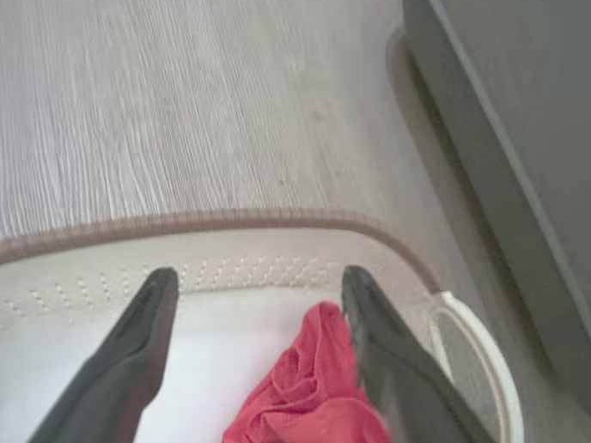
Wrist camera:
<question>Where along the depth axis is the point at (356, 87), counting from the camera?</question>
<answer>0.533 m.</answer>
<question>Give the depth of the point at (393, 110) relative to the camera.</question>
<answer>0.539 m.</answer>
<question>The point at (548, 20): more than 0.51 m from the lens or not? Write 1 for yes and 0 for no.</question>
<answer>0</answer>
<question>Is distance camera to the point at (447, 191) smaller than 0.2 m? Write 1 for yes and 0 for no.</question>
<answer>0</answer>
<question>How far from the camera would you say the point at (280, 295) is?</question>
<answer>0.331 m.</answer>
<question>Please verify whether the lens is less than 0.85 m from the point at (292, 9). Write 1 for yes and 0 for no.</question>
<answer>1</answer>
